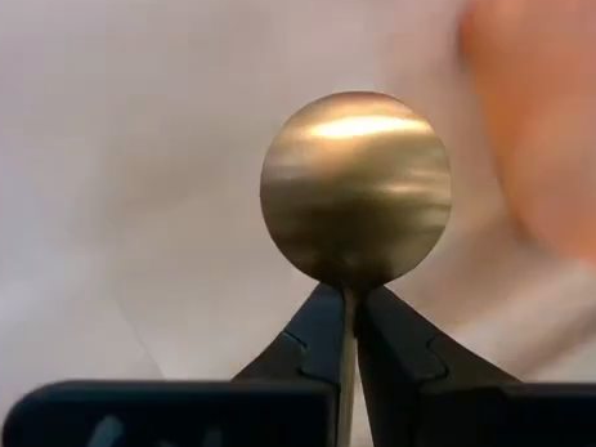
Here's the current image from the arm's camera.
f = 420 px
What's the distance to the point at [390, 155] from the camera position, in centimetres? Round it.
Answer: I'd say 8 cm.
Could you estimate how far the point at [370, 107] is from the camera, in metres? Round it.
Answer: The point at [370, 107] sits about 0.08 m away.
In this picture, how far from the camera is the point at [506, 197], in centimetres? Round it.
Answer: Roughly 18 cm from the viewpoint.
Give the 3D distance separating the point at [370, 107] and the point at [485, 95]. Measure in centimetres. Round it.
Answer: About 10 cm.
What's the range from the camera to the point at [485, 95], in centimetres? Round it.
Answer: 16 cm.
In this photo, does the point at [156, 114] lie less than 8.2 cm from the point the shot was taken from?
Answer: no
